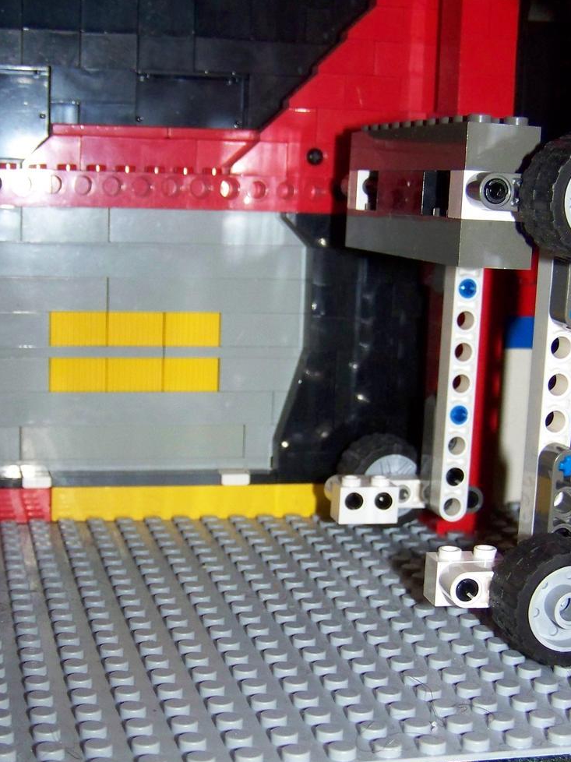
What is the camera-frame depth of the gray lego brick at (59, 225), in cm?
36.4
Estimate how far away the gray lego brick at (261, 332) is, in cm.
38.1
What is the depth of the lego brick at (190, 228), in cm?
37.3
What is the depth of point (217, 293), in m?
0.372
